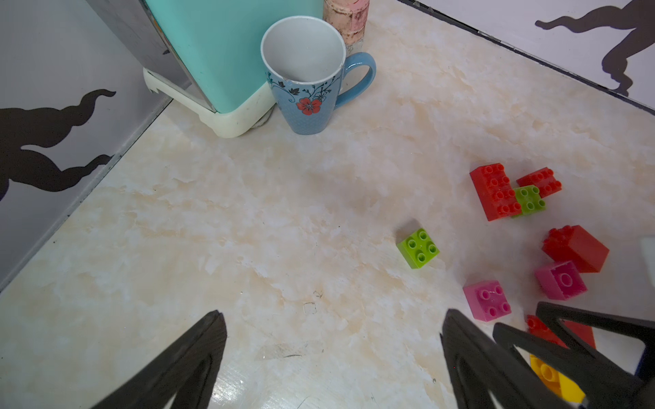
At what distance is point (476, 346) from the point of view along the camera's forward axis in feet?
0.249

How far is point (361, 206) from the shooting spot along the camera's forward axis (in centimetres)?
28.4

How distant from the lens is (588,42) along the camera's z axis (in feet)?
1.200

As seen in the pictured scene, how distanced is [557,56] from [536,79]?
0.089 m

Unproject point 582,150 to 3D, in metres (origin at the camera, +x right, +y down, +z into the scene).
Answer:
(0.363, -0.060, 0.328)

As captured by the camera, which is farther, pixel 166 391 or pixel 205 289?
pixel 205 289

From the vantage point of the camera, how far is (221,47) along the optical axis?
0.211 metres

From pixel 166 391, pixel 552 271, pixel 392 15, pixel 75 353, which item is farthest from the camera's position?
pixel 392 15

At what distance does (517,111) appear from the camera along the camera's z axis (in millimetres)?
342

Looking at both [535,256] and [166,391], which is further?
[535,256]

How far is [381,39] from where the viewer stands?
1.211ft

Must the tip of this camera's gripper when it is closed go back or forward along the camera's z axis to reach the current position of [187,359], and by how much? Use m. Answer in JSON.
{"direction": "back", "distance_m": 0.021}

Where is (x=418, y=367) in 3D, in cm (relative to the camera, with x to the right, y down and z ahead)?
(9.0, 16.6, 23.5)

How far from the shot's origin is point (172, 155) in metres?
0.288

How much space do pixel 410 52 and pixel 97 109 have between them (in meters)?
0.445

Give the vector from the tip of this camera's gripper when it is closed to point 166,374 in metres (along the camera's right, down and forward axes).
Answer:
(-0.047, -0.002, -0.029)

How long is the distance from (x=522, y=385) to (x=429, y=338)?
21.3 centimetres

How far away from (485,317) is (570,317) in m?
0.064

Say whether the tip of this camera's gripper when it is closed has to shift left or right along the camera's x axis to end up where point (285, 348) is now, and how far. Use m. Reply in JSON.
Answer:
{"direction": "left", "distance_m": 0.046}

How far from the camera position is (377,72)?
0.348 metres

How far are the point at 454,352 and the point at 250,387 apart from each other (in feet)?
0.712

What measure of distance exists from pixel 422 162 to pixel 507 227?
0.128 meters

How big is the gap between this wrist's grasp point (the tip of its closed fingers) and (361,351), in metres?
0.176

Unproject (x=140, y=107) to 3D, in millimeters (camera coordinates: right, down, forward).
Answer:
(-274, -120, 330)

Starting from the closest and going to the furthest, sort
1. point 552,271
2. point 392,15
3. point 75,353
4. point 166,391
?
point 166,391 → point 75,353 → point 552,271 → point 392,15

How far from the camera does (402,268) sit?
0.264 metres

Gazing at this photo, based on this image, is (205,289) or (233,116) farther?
(233,116)
